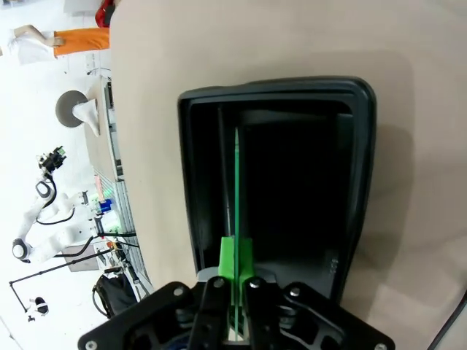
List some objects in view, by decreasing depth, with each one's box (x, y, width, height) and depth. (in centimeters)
- red bag: [95, 0, 20, 28]; 208.4 cm
- blue plastic object: [99, 199, 13, 14]; 160.7 cm
- black backpack: [93, 273, 44, 46]; 146.5 cm
- black plastic tray: [179, 77, 197, 225]; 13.5 cm

